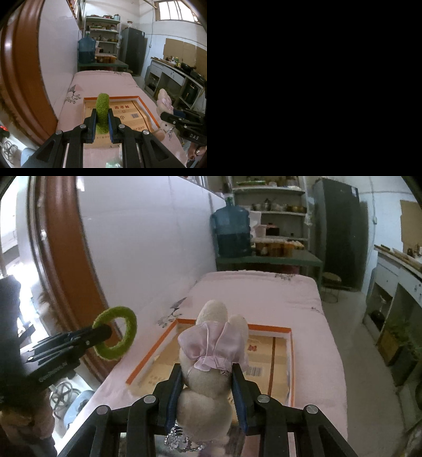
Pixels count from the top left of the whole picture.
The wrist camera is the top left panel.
Distance of the surface at (147, 34) from the lens (metres)? Answer in JSON. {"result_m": 1.7}
What is the depth value of the surface at (127, 28) (metres)? Answer in JSON. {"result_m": 1.7}
Tell me if the surface at (164, 82) is beyond 3 meters from the camera. Answer in JSON. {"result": false}
depth check: the surface at (164, 60) beyond the surface at (164, 89)? Answer in JSON. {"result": false}
Measured from the camera, is the surface at (42, 53) farther than the surface at (122, 135)? Answer in JSON. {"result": true}
How far do you reckon the surface at (164, 89) is from the surface at (122, 135) (metres)? Answer in JSON. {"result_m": 1.7}
what is distance between the surface at (42, 53) and the surface at (164, 60)
Measure in metres. Answer in JSON. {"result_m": 1.6}
